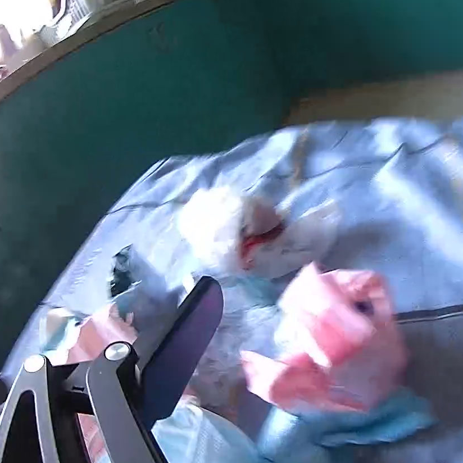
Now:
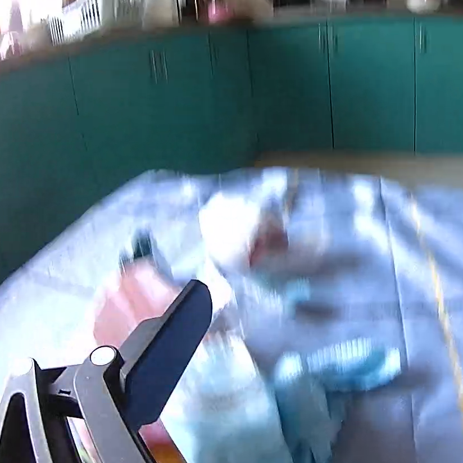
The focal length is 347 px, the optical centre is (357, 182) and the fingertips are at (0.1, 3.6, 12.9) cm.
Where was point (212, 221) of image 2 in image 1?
[193, 224]
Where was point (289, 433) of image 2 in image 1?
out of view
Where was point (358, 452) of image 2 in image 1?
out of view
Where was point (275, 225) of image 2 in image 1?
[264, 217]
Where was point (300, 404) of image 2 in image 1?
out of view
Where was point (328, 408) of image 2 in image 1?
out of view
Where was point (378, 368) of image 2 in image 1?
[399, 418]
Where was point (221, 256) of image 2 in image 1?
[210, 262]
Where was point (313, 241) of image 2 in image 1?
[323, 219]
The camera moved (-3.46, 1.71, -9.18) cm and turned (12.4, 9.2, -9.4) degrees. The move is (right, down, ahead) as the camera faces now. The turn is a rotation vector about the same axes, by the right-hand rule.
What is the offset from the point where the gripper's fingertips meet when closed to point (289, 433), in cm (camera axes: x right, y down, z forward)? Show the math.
Same point in image 1: out of view, so can't triangulate
Depth by eye ~ 14.7 cm
Right of the camera ~ -3.7 cm
Down from the camera ~ 13.4 cm
Offset = (right, down, depth) - fingertips = (-3.7, 13.4, 14.7) - (0.1, 3.6, 12.9) = (-3.8, 9.8, 1.8) cm
Would closing now pinch that exact spot? no
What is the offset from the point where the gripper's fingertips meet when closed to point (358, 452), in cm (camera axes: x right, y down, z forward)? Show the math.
Same point in image 1: out of view, so can't triangulate
Depth by eye ~ 15.8 cm
Right of the camera ~ 0.1 cm
Down from the camera ~ 15.9 cm
Offset = (right, down, depth) - fingertips = (0.1, 15.9, 15.8) - (0.1, 3.6, 12.9) = (0.0, 12.3, 2.9) cm
Would closing now pinch that exact spot? no
